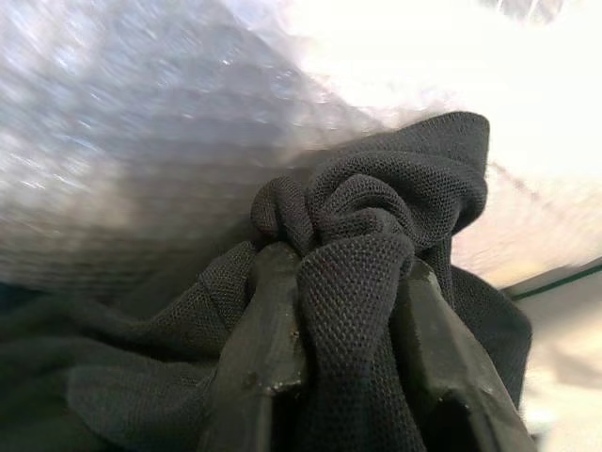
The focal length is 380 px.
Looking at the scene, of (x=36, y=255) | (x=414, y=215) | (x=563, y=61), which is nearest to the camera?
(x=414, y=215)

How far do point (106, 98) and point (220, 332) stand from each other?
2.59 inches

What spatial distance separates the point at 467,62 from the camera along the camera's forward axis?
10.7cm

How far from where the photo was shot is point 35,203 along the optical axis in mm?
119

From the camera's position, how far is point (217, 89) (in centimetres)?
9.6

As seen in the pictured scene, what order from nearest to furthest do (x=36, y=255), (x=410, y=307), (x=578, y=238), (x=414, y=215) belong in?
(x=410, y=307)
(x=414, y=215)
(x=36, y=255)
(x=578, y=238)

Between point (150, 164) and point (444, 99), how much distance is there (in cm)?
9.0

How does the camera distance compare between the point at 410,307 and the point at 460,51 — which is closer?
the point at 410,307

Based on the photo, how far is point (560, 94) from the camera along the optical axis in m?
0.126

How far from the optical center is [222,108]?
0.329 feet

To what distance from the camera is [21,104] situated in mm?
92

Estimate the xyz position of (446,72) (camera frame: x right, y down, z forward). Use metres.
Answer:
(0.040, -0.044, 0.107)

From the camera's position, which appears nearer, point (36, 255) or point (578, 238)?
point (36, 255)

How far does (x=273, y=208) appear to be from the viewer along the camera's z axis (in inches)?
3.92

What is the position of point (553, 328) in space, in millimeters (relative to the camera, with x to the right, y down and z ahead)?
(271, 110, 411)

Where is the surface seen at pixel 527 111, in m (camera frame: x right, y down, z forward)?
(0.075, -0.039, 0.127)

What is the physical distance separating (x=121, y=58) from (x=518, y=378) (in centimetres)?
13.5

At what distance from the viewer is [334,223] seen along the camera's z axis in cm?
8.3

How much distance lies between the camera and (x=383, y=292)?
0.062 meters

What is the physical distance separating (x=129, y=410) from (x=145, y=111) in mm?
73

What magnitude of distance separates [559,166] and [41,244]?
20.3 cm

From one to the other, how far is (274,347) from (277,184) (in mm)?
52

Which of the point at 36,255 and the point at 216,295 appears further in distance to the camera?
the point at 36,255
